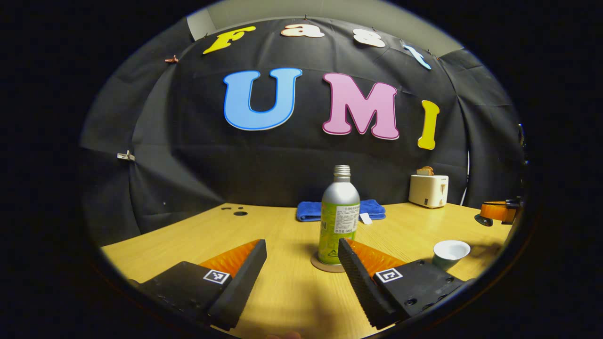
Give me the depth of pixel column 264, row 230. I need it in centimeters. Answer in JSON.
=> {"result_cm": 37.3}
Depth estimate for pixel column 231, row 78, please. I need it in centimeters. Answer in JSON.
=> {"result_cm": 50.0}
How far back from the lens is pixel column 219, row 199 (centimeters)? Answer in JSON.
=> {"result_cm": 59.6}
